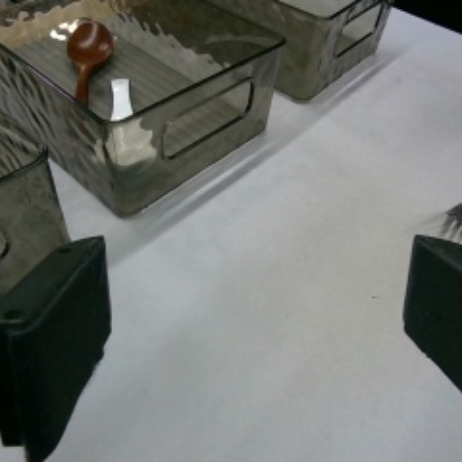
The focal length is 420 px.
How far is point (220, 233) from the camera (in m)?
0.274
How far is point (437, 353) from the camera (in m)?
0.086
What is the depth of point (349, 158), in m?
0.332
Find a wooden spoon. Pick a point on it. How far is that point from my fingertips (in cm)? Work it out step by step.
Where the fingertips would meet: at (260, 259), depth ≈ 11.4 cm
Wooden spoon: at (91, 43), depth ≈ 37.0 cm
Forward = object depth - fingertip depth = 37.0 - 11.4 = 25.6 cm
Right of the fingertips ≈ -12.8 cm
Down from the fingertips ≈ -17.5 cm
Total distance = √(forward² + right² + down²) = √(25.6² + (-12.8)² + (-17.5)²) = 33.5 cm
